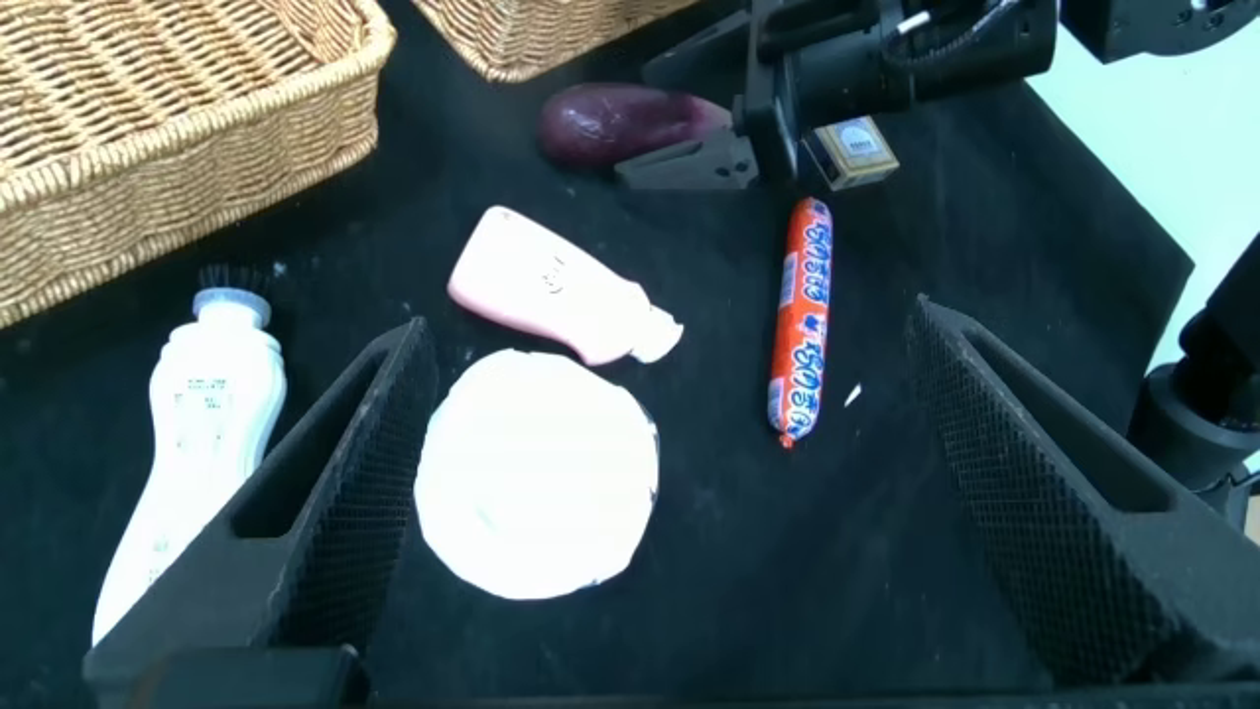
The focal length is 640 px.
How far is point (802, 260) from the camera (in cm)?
38.3
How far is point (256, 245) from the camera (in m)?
0.281
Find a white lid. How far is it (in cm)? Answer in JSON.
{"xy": [658, 331], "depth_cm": 32.3}
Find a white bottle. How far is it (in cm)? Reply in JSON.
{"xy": [217, 385], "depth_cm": 22.0}
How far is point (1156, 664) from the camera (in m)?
0.067
